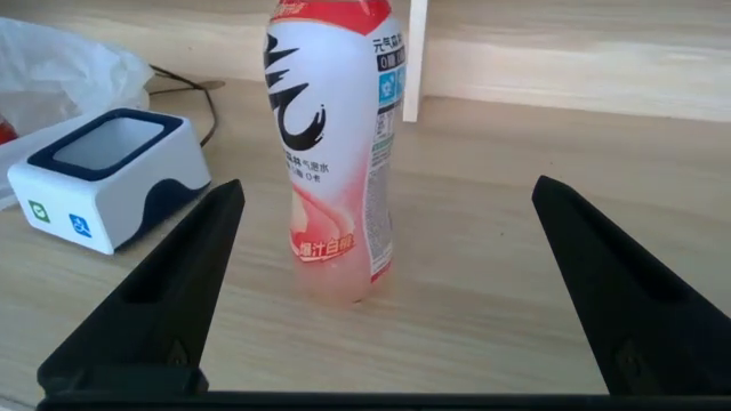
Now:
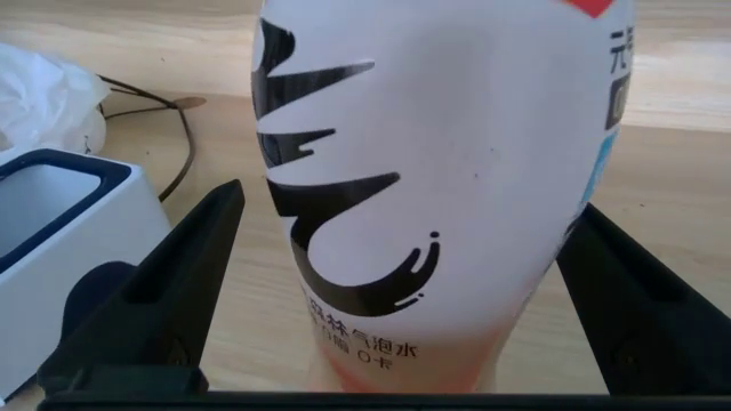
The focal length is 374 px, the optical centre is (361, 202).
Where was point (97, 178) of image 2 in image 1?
[161, 126]
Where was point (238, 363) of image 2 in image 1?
[249, 242]
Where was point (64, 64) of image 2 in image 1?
[120, 51]
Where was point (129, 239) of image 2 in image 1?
[180, 166]
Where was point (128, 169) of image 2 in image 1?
[181, 120]
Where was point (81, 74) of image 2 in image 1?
[134, 59]
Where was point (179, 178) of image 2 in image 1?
[209, 137]
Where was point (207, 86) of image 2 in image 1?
[226, 72]
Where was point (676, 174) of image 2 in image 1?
[582, 144]
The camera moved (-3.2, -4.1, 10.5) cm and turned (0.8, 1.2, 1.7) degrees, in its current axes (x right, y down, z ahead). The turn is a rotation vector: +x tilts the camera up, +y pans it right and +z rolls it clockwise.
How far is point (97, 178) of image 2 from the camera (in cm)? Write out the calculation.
Same point in image 1: (161, 126)
Lens distortion: small
With the camera's turn undone = (161, 126) rotated by (-0.8, -1.2, -1.7) degrees = (149, 137)
Disparity in x = 149 - 97 = 52 px
Pixels from centre = 149 - 361 = -212 px
Depth = (focal length × move right - pixels from centre × move ahead) / disparity = (374 × (-3.2) - (-212) × 10.5) / 52 = (-1196.8 - (-2226)) / 52 = 1029.2 / 52 = 19.8 cm
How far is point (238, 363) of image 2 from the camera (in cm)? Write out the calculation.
Same point in image 1: (249, 242)
Lens distortion: small
With the camera's turn undone = (249, 242) rotated by (-0.8, -1.2, -1.7) degrees = (242, 251)
Disparity in y = 251 - 363 = -112 px
Pixels from centre = 251 - 202 = 49 px
Depth = (focal length × move down - pixels from centre × move ahead) / disparity = (374 × (-4.1) - 49 × 10.5) / (-112) = (-1533.4 - 514.5) / (-112) = -2047.9 / (-112) = 18.3 cm
